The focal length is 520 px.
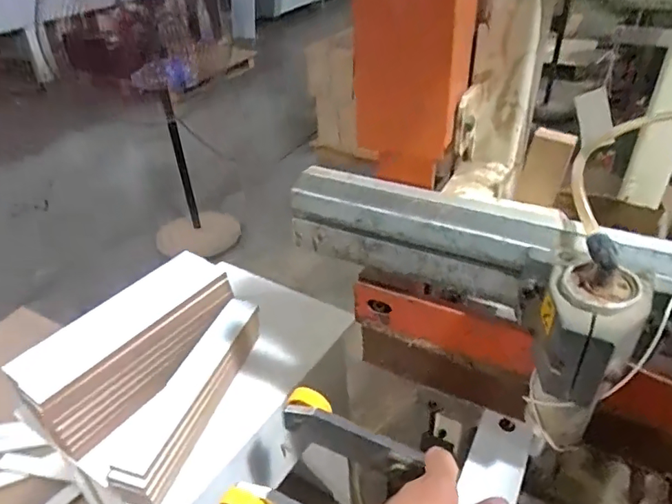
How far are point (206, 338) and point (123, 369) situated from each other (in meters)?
0.111

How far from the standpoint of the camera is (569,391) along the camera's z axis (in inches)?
12.74

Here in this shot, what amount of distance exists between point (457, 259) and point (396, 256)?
5.2 cm

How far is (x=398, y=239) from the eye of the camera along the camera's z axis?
42.7 centimetres

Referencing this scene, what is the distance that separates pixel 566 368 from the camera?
316 millimetres

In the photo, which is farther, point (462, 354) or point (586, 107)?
point (586, 107)

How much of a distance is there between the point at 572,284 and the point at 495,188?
0.411 feet

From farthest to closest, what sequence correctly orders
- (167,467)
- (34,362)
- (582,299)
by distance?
(34,362) → (167,467) → (582,299)

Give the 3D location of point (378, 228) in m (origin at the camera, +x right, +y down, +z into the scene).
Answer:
(0.035, -0.019, 0.426)

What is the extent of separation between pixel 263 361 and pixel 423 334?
0.352 meters

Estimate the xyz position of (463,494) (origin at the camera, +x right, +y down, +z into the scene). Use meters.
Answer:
(0.101, 0.194, 0.413)

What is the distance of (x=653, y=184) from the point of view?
4.370 feet

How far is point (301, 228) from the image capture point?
0.469m

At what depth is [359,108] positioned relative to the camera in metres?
0.408

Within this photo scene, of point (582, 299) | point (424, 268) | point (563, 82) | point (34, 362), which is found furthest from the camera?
point (563, 82)

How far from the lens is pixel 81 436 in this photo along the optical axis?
0.643 metres

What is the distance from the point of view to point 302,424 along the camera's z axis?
0.539 metres

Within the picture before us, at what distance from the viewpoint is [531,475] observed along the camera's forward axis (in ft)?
1.468

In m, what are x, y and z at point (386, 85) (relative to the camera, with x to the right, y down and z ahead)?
(0.037, -0.122, 0.381)

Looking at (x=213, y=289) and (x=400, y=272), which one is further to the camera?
(x=213, y=289)

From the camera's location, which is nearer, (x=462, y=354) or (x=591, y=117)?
(x=462, y=354)

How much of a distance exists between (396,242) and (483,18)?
17.8 cm

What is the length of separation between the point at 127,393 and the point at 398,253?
17.74 inches
